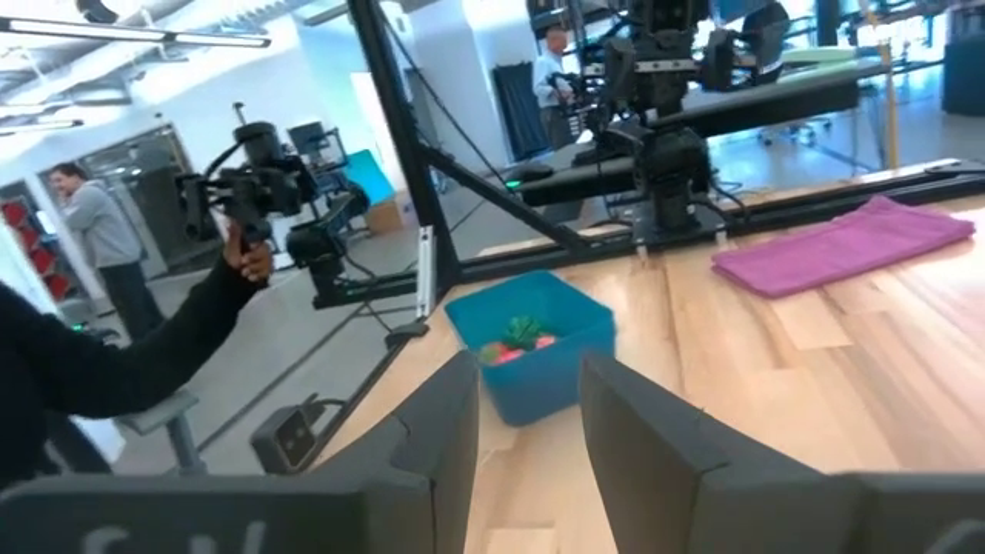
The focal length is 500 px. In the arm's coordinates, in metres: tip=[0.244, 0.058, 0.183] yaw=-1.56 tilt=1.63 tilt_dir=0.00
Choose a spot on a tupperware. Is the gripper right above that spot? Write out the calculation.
Tupperware: at (539, 370)
Where the gripper would land: below the image
Error right in the image ≈ -0.011 m
Error up in the image ≈ 0.270 m
Image right, in the arm's axes = (cos(yaw), sin(yaw)) = (cos(-1.56), sin(-1.56)) = (0.011, -1.000)
Image up, in the arm's axes = (-sin(yaw), cos(yaw)) = (1.000, 0.011)
Move = error right × image right + error up × image up = -0.011 × (0.011, -1.000) + 0.270 × (1.000, 0.011) = (0.270, 0.014) m
Target = tip + move = (0.244, 0.058) + (0.270, 0.014) = (0.514, 0.072) m
Length of the move = √(0.270² + 0.014²) = 0.270 m
Lined up (within 0.02 m)? 0.270 ≥ 0.02, so no
